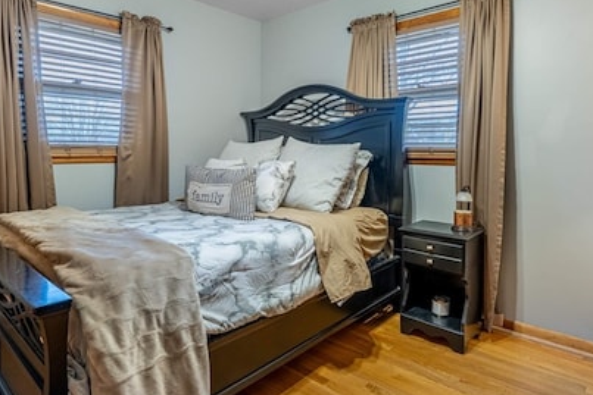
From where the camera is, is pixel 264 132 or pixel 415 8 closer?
pixel 415 8

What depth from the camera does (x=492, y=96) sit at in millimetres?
2380

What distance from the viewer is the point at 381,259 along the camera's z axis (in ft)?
8.84

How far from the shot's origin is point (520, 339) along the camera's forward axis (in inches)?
97.4

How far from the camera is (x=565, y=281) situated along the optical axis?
7.69 feet

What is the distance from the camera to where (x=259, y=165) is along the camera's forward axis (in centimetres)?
277

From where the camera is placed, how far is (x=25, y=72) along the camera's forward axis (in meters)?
2.39

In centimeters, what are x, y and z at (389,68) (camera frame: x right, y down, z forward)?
(70, -99, 287)

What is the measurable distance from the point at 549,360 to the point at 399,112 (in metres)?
1.70

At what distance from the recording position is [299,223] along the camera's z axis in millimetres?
2205

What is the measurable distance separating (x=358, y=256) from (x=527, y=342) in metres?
1.15

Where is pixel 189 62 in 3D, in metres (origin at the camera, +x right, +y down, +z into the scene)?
(-0.94, -1.19, 3.31)

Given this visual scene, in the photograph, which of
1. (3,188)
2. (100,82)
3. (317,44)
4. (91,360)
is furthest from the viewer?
(317,44)

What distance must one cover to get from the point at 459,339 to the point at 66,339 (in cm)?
200

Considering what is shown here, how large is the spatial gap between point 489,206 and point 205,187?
1799 millimetres

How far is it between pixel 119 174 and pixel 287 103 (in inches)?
60.2

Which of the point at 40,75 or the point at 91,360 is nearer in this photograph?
the point at 91,360

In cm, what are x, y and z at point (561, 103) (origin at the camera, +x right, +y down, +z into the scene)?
(155, -56, 225)

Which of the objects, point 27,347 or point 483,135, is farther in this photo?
point 483,135

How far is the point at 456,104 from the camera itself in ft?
8.66

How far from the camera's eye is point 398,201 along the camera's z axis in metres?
2.79

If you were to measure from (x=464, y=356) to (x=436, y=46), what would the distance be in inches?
79.2

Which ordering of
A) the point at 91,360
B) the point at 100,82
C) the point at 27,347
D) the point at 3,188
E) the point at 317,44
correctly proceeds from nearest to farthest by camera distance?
the point at 91,360, the point at 27,347, the point at 3,188, the point at 100,82, the point at 317,44
